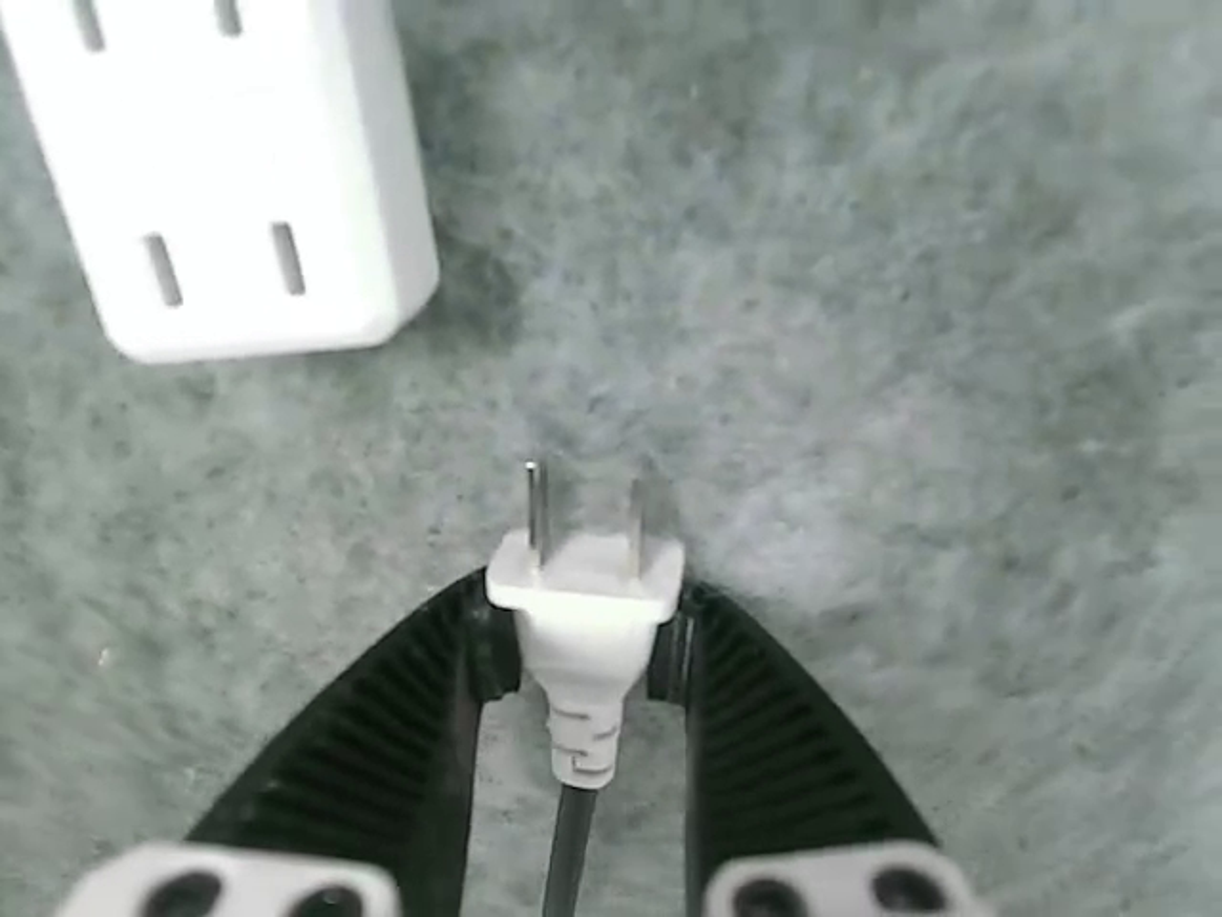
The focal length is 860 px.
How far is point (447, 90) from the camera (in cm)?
8.8
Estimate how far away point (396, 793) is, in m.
0.086
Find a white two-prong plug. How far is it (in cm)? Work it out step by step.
Position in the image: (592, 597)
Endpoints: (487, 590), (650, 651)
Apparent span = sqrt((650 - 487)^2 + (651 - 590)^2) = 174 px
Actual span ≈ 2.2 cm
Distance = focal length * actual span / apparent span = 860 * 2.2 / 174 = 10.9 cm
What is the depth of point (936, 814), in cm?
13.2
